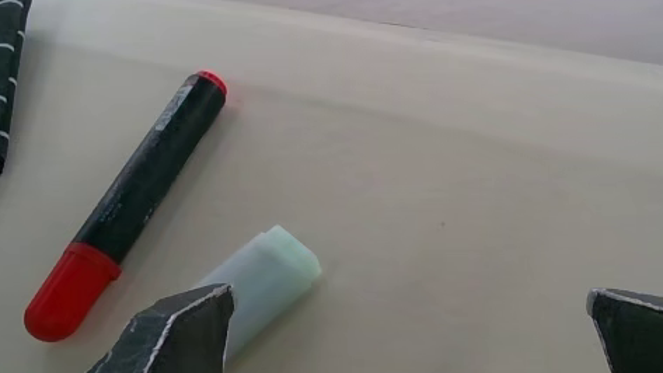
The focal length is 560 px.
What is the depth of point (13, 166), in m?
0.230
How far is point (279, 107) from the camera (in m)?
0.225
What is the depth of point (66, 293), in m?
0.181
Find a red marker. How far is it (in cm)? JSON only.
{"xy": [87, 267], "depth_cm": 18.4}
